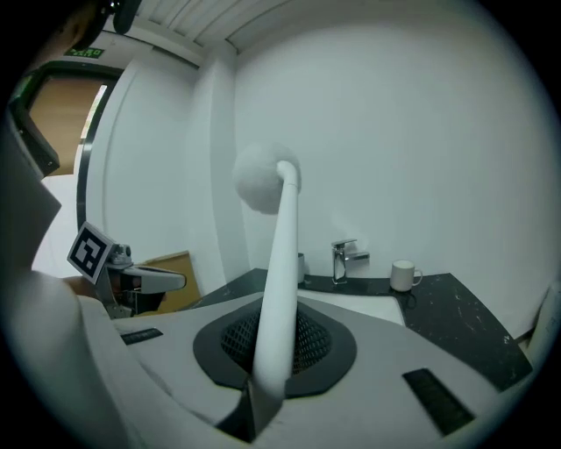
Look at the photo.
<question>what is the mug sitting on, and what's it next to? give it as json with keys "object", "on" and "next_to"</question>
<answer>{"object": "white mug", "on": "black countertop", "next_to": "silver faucet"}</answer>
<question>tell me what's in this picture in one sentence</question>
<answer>a fisheye view from a gripper with a white stick with a round, fluffy-looking white head in front of it, facing a dark counter with a faucet and a mug against a white wall.</answer>
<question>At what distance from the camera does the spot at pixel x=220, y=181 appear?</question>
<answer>approx. 711 millimeters</answer>
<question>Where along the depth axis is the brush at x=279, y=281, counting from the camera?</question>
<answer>approx. 82 millimeters</answer>
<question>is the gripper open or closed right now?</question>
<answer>it looks closed around the white handle.</answer>
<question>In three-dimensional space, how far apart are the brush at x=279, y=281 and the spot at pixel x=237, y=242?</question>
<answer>approx. 768 millimeters</answer>
